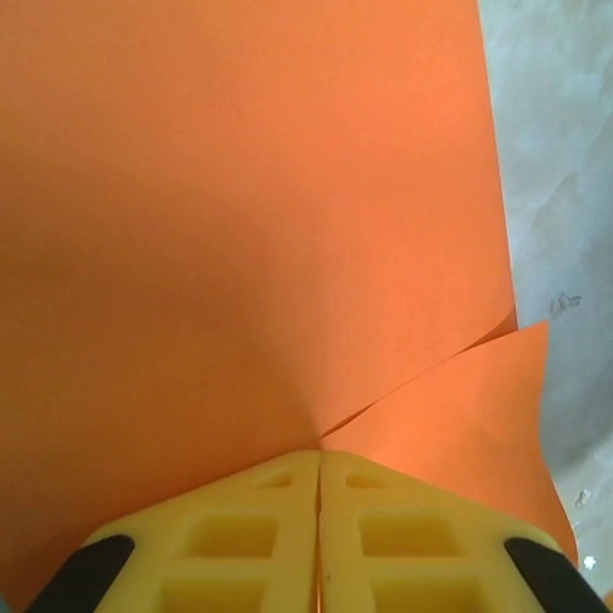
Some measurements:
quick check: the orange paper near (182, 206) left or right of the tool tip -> left
